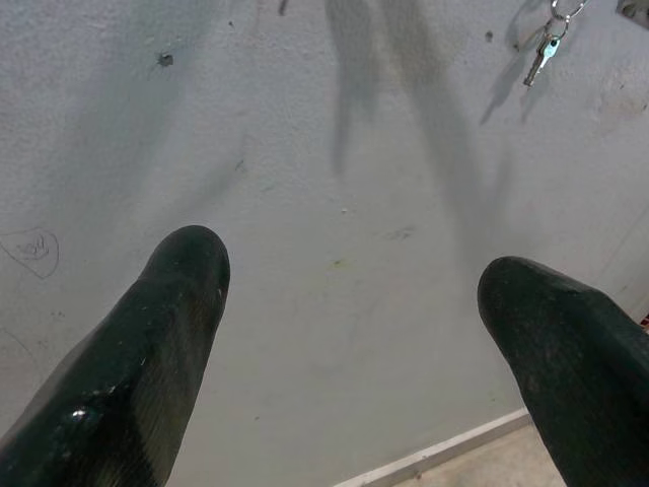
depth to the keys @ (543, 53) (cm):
35
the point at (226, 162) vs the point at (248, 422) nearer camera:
point at (226, 162)
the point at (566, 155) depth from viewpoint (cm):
47
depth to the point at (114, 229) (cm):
29
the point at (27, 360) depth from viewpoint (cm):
32
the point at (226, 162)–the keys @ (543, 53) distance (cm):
28
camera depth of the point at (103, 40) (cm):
22
